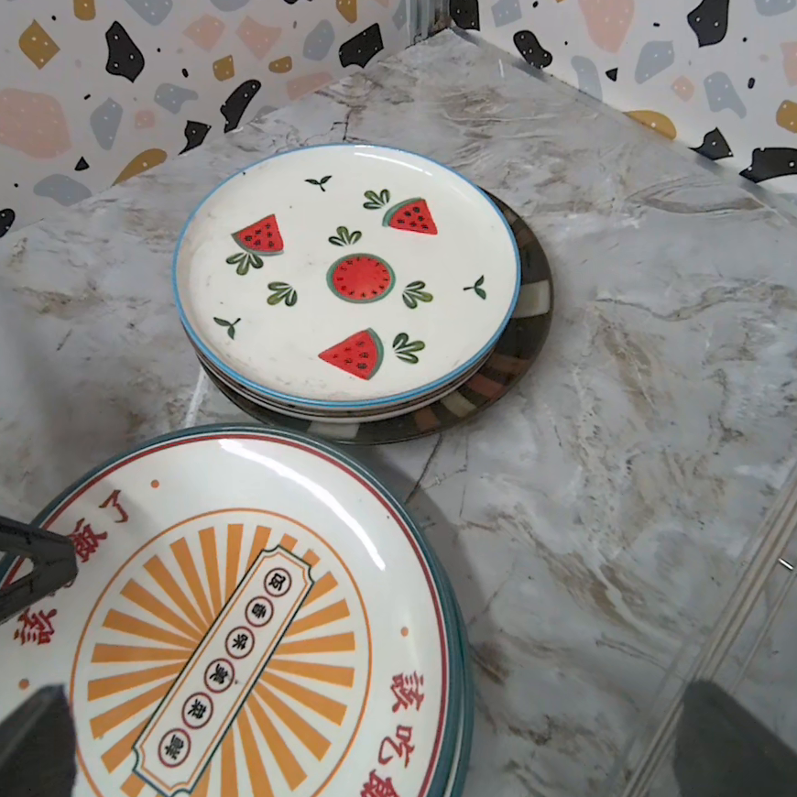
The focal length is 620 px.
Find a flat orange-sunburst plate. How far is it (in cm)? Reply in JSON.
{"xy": [236, 656], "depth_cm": 26.6}
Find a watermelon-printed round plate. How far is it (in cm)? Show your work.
Location: (348, 276)
Edges: (174, 278), (519, 278)
Size in pixels = 519 - 174 = 345 px
Real size: about 20.3 cm
Distance from the camera = focal length * real size / size in pixels = 620 * 20.3 / 345 = 36.5 cm
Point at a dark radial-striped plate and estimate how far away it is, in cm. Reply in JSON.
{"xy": [534, 306], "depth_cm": 36.5}
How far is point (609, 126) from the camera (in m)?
0.52
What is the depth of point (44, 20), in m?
0.47
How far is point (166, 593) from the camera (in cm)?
28.1
